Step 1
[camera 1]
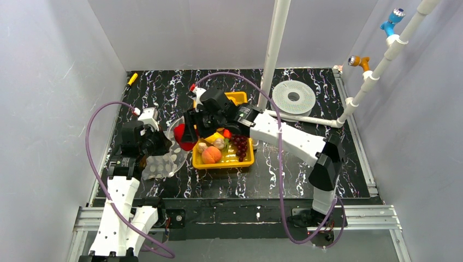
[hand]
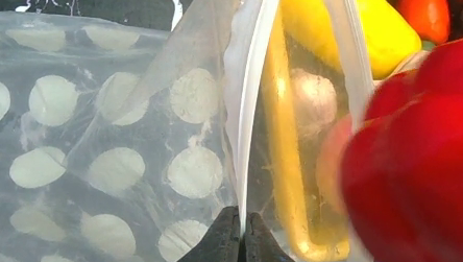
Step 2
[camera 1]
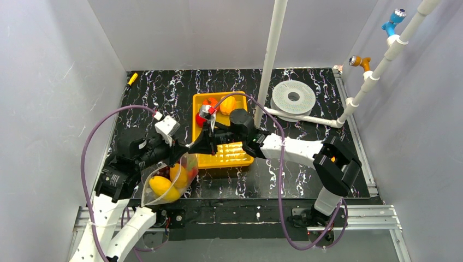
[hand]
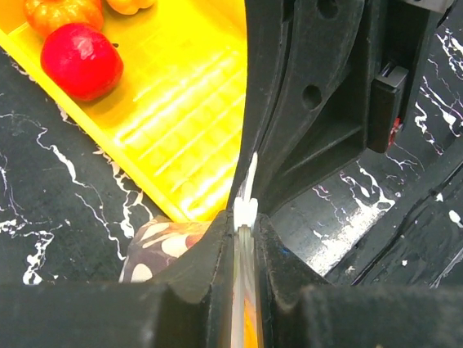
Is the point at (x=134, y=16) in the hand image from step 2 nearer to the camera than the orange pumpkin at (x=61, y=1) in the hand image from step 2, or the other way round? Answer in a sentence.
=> Of the two, the orange pumpkin at (x=61, y=1) in the hand image from step 2 and the point at (x=134, y=16) in the hand image from step 2, the one nearest the camera is the orange pumpkin at (x=61, y=1) in the hand image from step 2.
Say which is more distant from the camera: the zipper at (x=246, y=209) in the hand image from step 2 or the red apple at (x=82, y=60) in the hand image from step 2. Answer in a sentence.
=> Between the red apple at (x=82, y=60) in the hand image from step 2 and the zipper at (x=246, y=209) in the hand image from step 2, the one that lies farther from the camera is the red apple.
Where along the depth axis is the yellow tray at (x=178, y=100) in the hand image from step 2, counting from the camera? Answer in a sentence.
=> Relative to the camera, the yellow tray at (x=178, y=100) in the hand image from step 2 sits at a depth of 43.3 cm.
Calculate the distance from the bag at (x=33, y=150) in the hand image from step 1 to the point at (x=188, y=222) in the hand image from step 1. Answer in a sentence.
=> A straight line from the bag at (x=33, y=150) in the hand image from step 1 to the point at (x=188, y=222) in the hand image from step 1 would be 10.9 cm long.
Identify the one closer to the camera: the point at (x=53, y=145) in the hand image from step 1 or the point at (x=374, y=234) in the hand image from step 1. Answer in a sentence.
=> Measured from the camera, the closer of the point at (x=53, y=145) in the hand image from step 1 and the point at (x=374, y=234) in the hand image from step 1 is the point at (x=374, y=234) in the hand image from step 1.
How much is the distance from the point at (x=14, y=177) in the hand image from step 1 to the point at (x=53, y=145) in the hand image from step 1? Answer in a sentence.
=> The point at (x=14, y=177) in the hand image from step 1 and the point at (x=53, y=145) in the hand image from step 1 sit about 3.1 cm from each other.
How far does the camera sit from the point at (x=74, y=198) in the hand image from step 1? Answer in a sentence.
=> The point at (x=74, y=198) in the hand image from step 1 lies at roughly 29.0 cm from the camera.
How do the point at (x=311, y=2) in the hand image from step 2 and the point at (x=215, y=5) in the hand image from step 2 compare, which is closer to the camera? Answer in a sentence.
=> Of the point at (x=311, y=2) in the hand image from step 2 and the point at (x=215, y=5) in the hand image from step 2, the shallower in depth is the point at (x=311, y=2) in the hand image from step 2.
